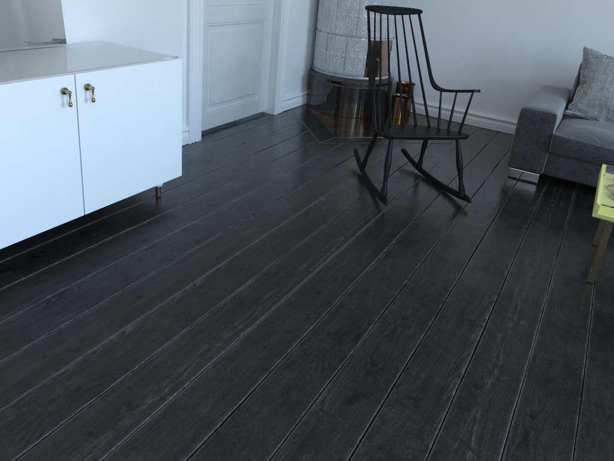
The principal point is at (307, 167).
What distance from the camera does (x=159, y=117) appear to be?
2.51 meters

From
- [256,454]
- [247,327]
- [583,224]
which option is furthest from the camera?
[583,224]

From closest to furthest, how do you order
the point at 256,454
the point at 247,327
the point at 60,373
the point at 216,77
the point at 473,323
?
the point at 256,454 → the point at 60,373 → the point at 247,327 → the point at 473,323 → the point at 216,77

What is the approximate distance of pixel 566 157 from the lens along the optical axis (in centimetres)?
331

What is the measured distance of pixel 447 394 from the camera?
1.65 metres

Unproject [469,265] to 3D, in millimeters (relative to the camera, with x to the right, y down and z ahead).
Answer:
(738, 446, 2401)

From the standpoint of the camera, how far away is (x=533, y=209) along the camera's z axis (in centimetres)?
306

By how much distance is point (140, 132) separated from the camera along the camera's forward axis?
2.43 m

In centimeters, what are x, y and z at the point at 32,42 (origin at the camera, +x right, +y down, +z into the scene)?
(-125, -57, 241)

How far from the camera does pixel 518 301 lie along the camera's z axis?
2167 mm

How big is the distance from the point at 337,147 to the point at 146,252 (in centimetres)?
184

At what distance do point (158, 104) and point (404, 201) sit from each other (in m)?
1.44

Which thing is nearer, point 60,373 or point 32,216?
point 60,373

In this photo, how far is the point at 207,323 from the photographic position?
1866 mm

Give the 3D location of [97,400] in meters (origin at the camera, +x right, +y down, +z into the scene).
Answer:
(-0.60, 0.67, 1.51)

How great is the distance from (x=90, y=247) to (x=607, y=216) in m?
2.17

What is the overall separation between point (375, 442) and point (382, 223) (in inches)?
53.6

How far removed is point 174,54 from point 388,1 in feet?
6.27

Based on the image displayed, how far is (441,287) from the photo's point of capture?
2.21 m

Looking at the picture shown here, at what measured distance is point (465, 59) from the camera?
15.0 ft

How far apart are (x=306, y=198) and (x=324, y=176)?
0.36m

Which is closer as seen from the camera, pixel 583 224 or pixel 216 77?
pixel 583 224

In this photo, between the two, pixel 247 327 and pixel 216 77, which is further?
pixel 216 77
